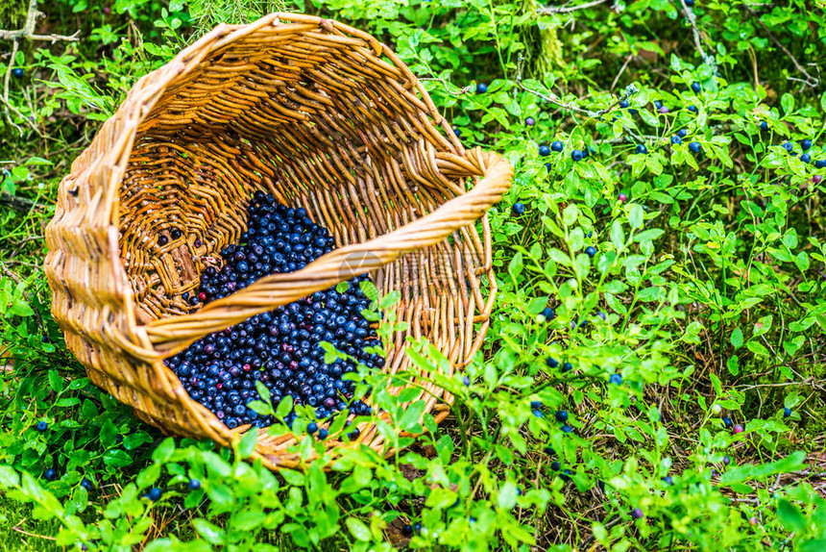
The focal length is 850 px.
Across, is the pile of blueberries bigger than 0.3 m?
No
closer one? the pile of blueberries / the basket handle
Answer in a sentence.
For the pile of blueberries versus the basket handle, closer to the camera is the basket handle.
